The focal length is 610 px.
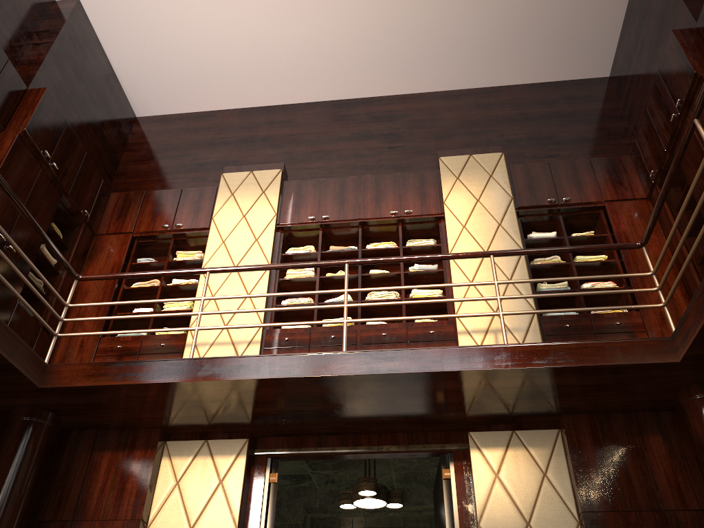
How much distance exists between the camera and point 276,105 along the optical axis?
7110 millimetres

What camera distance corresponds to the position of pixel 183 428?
4238 millimetres

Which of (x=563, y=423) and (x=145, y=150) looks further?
(x=145, y=150)

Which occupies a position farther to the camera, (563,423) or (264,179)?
(264,179)

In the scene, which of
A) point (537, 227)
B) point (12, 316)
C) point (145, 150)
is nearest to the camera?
point (12, 316)

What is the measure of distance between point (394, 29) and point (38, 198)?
380 cm

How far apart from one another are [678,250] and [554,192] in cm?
198

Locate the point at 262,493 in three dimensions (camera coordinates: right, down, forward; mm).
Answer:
(-602, 1543, 4091)

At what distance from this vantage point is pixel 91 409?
13.2ft

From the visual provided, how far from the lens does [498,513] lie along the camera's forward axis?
3718 millimetres

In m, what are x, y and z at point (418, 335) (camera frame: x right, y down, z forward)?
(0.50, 0.54, 4.62)

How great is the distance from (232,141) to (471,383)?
4286 mm

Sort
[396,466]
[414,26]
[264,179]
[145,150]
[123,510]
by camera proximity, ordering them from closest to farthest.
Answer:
1. [123,510]
2. [396,466]
3. [264,179]
4. [414,26]
5. [145,150]

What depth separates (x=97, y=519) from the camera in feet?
12.8

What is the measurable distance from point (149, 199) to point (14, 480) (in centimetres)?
291

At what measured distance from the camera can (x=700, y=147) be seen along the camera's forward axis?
4293mm

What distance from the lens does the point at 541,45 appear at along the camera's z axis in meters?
6.46

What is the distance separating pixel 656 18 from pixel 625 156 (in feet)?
4.04

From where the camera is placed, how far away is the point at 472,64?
21.8 feet

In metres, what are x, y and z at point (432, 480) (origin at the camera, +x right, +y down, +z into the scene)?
(0.70, 1.87, 5.27)

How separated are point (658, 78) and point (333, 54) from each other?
10.7 ft

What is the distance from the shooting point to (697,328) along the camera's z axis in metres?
3.17

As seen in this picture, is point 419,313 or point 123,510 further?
point 419,313
